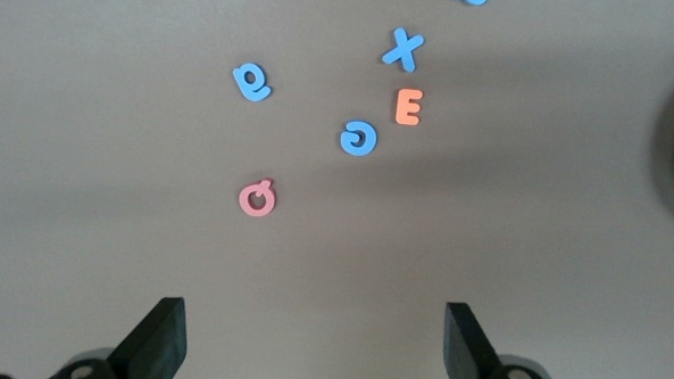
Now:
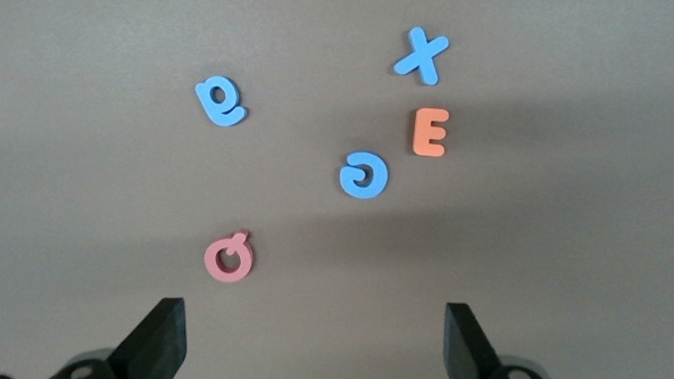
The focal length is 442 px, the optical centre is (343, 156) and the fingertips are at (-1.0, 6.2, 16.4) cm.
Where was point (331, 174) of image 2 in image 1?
[334, 137]
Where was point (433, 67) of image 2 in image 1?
[412, 58]
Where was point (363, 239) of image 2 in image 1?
[359, 184]
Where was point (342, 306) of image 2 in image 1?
[343, 234]
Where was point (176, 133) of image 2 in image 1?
[217, 106]
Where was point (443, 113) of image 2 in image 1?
[418, 92]
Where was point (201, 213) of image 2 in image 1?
[236, 165]
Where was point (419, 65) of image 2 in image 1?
[401, 56]
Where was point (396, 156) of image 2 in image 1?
[382, 124]
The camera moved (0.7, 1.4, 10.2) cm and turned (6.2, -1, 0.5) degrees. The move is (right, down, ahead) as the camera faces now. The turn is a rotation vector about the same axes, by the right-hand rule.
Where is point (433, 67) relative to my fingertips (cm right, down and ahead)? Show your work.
Same point in image 1: (412, 58)
Lens distortion: small
With the camera's turn undone = (412, 58) rotated by (-6.2, 1, -0.5) degrees = (418, 106)
Parallax in y = 106 − 67 = 39 px
Pixels from centre = 106 − 156 = -50 px
Depth = (focal length × move down − pixels from centre × move ahead) / parallax = (442 × 1.4 − (-50) × 10.2) / 39 = (618.8 − (-510)) / 39 = 1128.8 / 39 = 28.9 cm
Right of the camera = (x − centre x) × depth / focal length = (433 − 343) × 28.9 / 442 = 5.9 cm
Down from the camera = (y − centre y) × depth / focal length = (67 − 156) × 28.9 / 442 = -5.8 cm
From the fingertips = (right, down, depth) − fingertips = (5.9, -5.8, 28.9) − (-1.0, 6.2, 16.4) = (6.9, -12.0, 12.5) cm
Would closing now pinch that exact spot? no
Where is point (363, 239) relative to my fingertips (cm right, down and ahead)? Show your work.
Same point in image 1: (359, 184)
Lens distortion: small
With the camera's turn undone = (359, 184) rotated by (-6.2, 1, -0.5) degrees = (367, 232)
Parallax in y = 232 − 239 = -7 px, too small to triangulate
Depth by eye ≈ 31.3 cm
Right of the camera = (x − centre x) × depth / focal length = (363 − 343) × 31.3 / 442 = 1.4 cm
Down from the camera = (y − centre y) × depth / focal length = (239 − 156) × 31.3 / 442 = 5.9 cm
From the fingertips = (right, down, depth) − fingertips = (1.4, 5.9, 31.3) − (-1.0, 6.2, 16.4) = (2.4, -0.3, 14.9) cm
Would closing now pinch that exact spot? no
